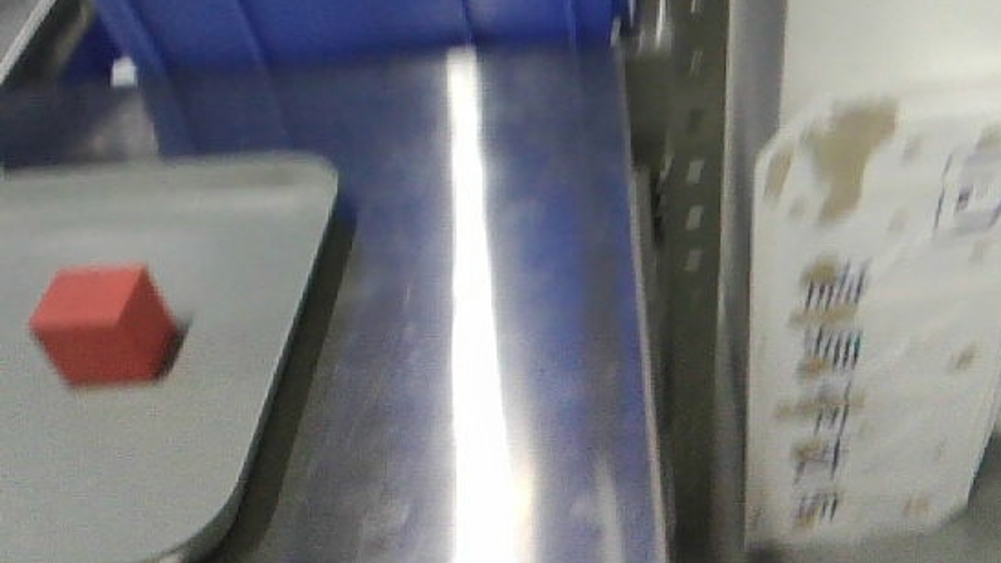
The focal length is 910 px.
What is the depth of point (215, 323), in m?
0.387
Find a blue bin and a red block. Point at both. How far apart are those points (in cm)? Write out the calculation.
Blue bin: at (173, 22), depth: about 56.2 cm
Red block: at (103, 325), depth: about 34.0 cm
Difference across the image: about 21.4 cm
Depth difference = 56.2 - 34.0 = 22.2 cm
Total distance = sqrt(difference across the image^2 + depth difference^2) = sqrt(21.4^2 + 22.2^2) = 30.8 cm
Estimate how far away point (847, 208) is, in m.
0.876
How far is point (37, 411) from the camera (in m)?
0.359
